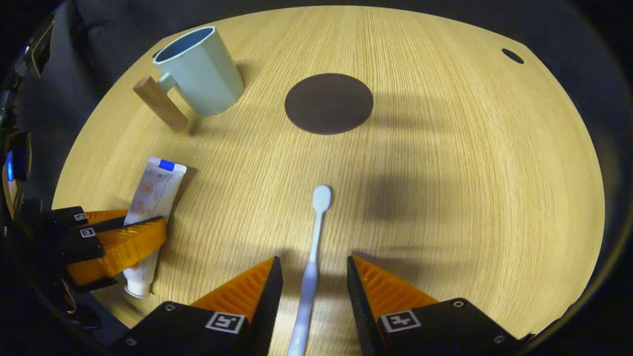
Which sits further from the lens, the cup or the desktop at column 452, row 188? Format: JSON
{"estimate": "cup"}
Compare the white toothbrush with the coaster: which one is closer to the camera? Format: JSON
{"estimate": "white toothbrush"}
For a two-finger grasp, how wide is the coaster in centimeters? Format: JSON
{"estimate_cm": 8.5}
